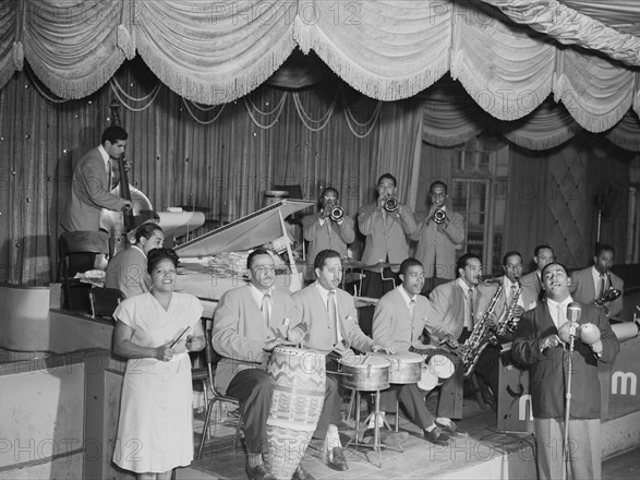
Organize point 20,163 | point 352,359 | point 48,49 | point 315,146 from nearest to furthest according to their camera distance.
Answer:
point 352,359 < point 48,49 < point 20,163 < point 315,146

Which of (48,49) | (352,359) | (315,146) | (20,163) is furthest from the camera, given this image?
(315,146)

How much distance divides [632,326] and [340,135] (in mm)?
4806

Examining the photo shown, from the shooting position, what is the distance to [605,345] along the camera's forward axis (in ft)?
20.7

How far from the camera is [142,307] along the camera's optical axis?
5.76 metres

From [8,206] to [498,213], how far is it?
745 cm

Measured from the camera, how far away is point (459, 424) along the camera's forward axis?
7701mm

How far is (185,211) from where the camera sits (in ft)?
33.3

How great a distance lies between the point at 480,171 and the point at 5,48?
7.72 m

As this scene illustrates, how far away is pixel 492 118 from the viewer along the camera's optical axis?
40.2 feet

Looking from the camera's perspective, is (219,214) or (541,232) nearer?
(219,214)

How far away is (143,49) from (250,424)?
265 centimetres

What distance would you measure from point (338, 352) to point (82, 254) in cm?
276

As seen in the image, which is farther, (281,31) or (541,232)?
(541,232)

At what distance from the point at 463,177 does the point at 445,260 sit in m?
3.84

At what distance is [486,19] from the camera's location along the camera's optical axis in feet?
24.7

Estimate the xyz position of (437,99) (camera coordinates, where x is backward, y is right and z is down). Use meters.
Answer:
(-12.42, 1.47, -1.75)

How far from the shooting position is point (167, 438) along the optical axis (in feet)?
18.9

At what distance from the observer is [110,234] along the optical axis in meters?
8.66

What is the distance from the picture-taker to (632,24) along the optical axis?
8293 millimetres

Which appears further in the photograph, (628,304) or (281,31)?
(628,304)

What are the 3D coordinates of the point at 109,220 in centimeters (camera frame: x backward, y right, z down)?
(-879, -186, -17)

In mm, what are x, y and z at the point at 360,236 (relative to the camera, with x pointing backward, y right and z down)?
(-11837, 481, -45)
